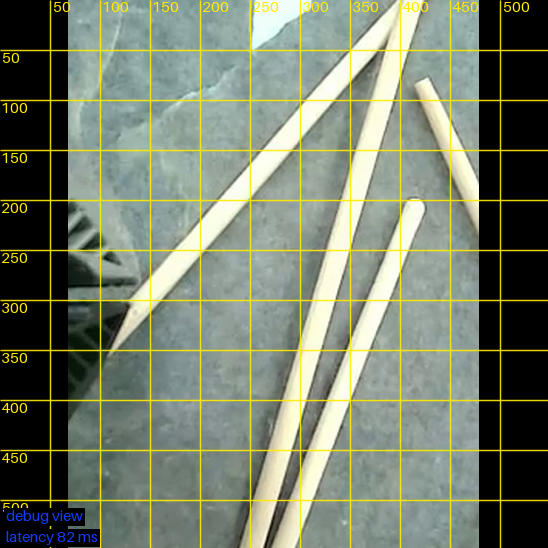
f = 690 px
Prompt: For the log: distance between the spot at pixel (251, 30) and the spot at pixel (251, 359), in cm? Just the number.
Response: 8.2

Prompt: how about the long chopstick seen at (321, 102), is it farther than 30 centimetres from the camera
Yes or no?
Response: no

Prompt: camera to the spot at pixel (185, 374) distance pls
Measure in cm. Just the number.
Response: 16.6

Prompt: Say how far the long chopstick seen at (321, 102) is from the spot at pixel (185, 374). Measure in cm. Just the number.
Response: 7.8

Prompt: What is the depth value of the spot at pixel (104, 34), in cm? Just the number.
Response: 16.4

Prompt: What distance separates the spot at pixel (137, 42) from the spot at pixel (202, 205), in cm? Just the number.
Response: 4.0

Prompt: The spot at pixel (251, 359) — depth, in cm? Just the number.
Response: 17.3

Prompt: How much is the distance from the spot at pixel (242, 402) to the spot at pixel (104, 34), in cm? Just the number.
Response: 9.2

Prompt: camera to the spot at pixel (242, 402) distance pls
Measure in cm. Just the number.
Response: 17.1

